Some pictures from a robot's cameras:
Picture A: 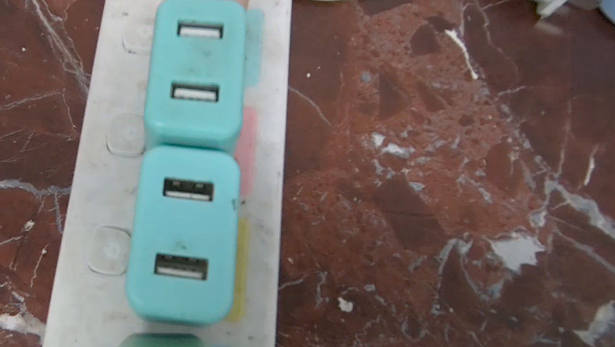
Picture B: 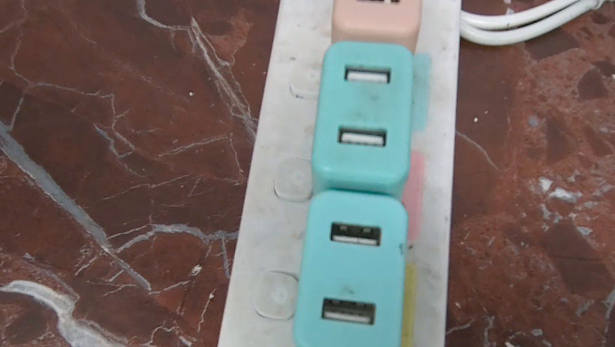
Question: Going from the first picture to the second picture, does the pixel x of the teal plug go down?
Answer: no

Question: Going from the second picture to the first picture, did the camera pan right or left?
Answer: right

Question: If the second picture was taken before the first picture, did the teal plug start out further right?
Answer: yes

